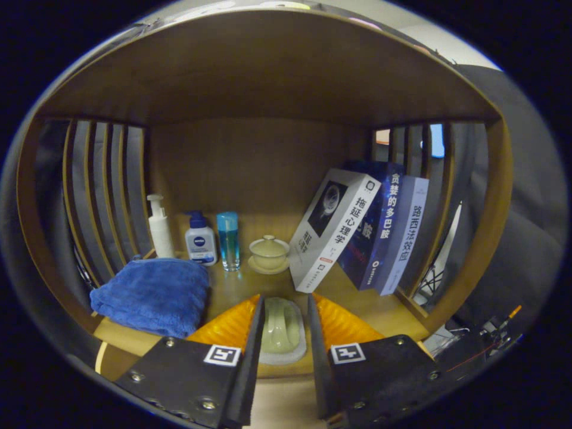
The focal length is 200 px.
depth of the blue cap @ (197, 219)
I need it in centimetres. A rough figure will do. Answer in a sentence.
The blue cap @ (197, 219) lies at roughly 36 cm from the camera.
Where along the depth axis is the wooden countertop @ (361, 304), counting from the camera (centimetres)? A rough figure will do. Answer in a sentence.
The distance between the lens and the wooden countertop @ (361, 304) is 29 cm.
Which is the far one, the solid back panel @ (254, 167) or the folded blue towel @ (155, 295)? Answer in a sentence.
Measured from the camera, the farther of the solid back panel @ (254, 167) and the folded blue towel @ (155, 295) is the solid back panel.
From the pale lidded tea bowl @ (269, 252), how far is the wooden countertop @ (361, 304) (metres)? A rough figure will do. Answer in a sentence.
Measured in 3D, the distance from the pale lidded tea bowl @ (269, 252) to the wooden countertop @ (361, 304) is 0.20 m.
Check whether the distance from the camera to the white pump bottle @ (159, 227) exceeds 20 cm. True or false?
True
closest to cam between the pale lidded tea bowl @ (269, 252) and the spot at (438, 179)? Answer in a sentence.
Between the pale lidded tea bowl @ (269, 252) and the spot at (438, 179), the one that comes first in depth is the pale lidded tea bowl @ (269, 252).
